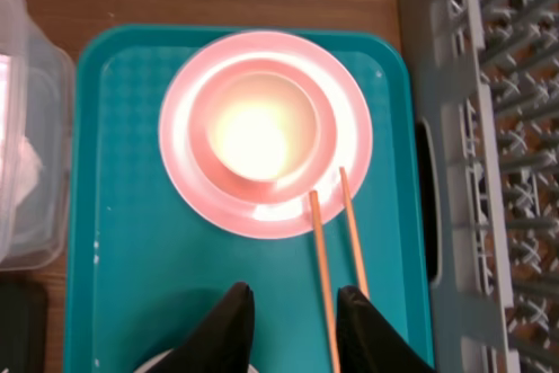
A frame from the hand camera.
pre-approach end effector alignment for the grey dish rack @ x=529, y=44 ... right: 242 mm; up: 24 mm
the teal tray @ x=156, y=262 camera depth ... 312 mm
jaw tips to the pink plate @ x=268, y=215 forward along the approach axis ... 196 mm
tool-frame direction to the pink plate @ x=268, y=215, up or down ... down
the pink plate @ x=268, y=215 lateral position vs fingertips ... left: 24 mm
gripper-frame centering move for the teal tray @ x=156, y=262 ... left: 120 mm; down: 135 mm
